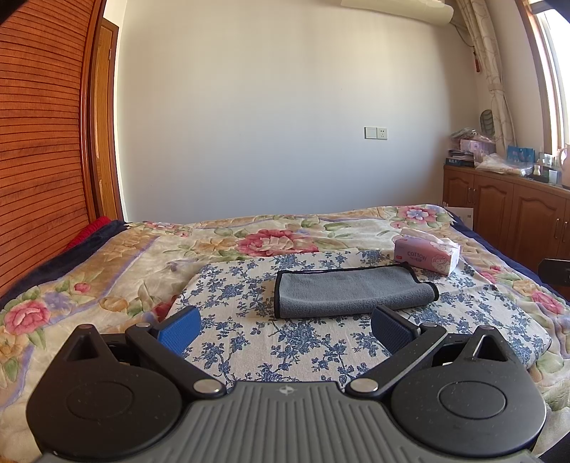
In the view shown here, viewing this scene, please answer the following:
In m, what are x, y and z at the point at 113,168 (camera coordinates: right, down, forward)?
(-1.338, -0.600, 1.652)

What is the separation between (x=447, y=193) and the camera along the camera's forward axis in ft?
5.91

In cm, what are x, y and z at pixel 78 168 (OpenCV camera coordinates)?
(-79.6, -29.5, 74.3)

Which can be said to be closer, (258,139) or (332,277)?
(332,277)

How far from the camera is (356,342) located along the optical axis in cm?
37.0

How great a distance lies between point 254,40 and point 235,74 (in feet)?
1.01

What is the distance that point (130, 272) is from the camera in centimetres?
64.2

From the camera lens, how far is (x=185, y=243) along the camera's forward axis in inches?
35.62

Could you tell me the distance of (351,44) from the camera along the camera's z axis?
4.917ft

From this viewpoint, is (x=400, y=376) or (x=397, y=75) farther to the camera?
(x=397, y=75)

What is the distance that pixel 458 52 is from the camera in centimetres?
143.9

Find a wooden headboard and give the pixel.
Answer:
[39, 142]

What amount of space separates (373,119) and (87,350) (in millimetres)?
2010

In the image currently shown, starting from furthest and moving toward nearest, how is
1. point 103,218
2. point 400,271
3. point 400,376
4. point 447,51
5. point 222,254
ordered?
point 447,51 → point 103,218 → point 222,254 → point 400,271 → point 400,376

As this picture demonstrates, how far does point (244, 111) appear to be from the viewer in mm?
1666

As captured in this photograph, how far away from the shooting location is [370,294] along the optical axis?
1.585 ft

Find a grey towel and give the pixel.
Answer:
(351,292)

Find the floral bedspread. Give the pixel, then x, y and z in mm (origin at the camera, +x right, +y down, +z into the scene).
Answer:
(107, 271), at (-507, 70, 617)

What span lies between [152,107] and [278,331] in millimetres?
1952

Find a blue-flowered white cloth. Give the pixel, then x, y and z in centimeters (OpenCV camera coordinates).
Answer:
(249, 285), at (-8.3, 8.5, 57.3)

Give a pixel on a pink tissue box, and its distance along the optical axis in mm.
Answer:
(428, 255), 574 mm

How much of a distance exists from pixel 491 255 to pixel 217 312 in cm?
83.2
